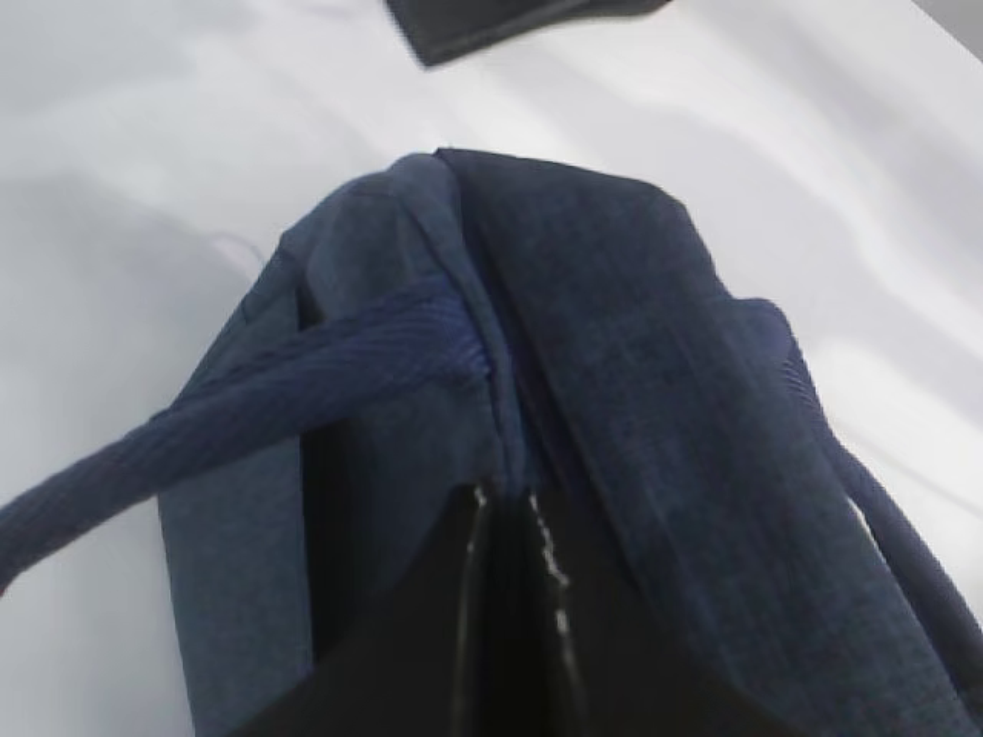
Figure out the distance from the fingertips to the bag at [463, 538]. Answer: 0.6 inches
